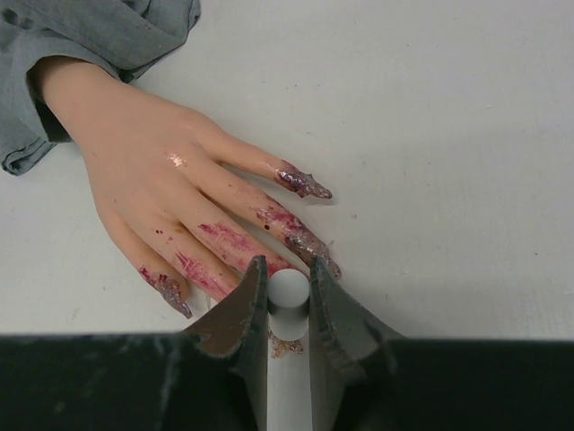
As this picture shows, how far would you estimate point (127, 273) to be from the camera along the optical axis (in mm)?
229

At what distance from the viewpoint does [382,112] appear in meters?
0.200

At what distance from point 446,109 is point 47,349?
0.631 feet

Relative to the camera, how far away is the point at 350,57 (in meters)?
0.222

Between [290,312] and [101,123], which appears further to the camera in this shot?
[101,123]

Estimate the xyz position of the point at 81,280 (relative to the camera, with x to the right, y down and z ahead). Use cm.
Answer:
(-12.8, 4.0, 24.2)

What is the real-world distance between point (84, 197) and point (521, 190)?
0.263m

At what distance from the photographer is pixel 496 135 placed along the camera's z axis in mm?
172

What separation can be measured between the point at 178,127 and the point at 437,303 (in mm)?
145

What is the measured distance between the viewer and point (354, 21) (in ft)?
0.757

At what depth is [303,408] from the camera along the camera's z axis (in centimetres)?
16.3

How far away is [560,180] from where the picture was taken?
15.5 centimetres

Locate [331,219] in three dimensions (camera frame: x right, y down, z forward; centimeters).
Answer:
(2.2, 0.2, 18.9)

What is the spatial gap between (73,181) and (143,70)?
9.7cm

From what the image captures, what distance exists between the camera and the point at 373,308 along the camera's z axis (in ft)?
0.546

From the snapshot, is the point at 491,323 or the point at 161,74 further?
the point at 161,74

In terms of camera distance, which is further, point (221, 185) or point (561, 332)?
point (221, 185)

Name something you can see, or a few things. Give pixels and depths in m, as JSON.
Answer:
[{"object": "white brush cap", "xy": [287, 289], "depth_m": 0.130}, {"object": "nails", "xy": [308, 185], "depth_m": 0.182}, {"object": "desk", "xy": [499, 136], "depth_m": 0.172}]
